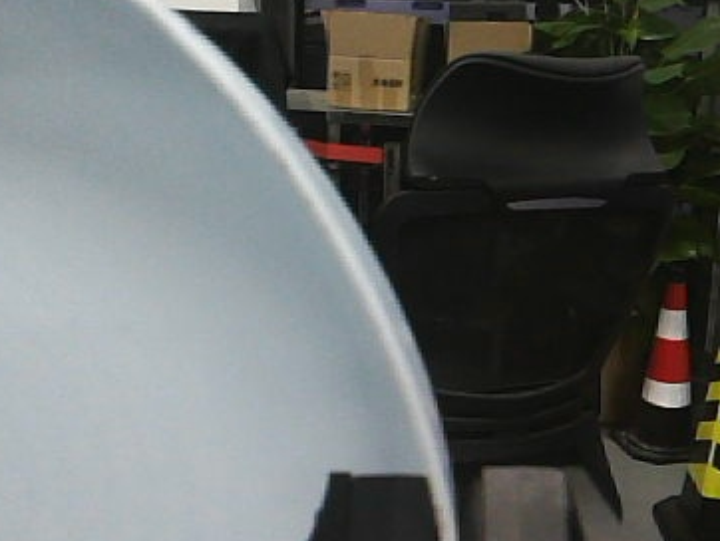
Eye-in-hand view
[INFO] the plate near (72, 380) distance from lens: 0.142 meters
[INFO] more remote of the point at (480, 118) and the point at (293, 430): the point at (480, 118)
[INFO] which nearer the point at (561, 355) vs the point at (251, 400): the point at (251, 400)
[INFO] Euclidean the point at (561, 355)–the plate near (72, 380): 1.412 meters
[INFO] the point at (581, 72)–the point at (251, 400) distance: 1.385 meters
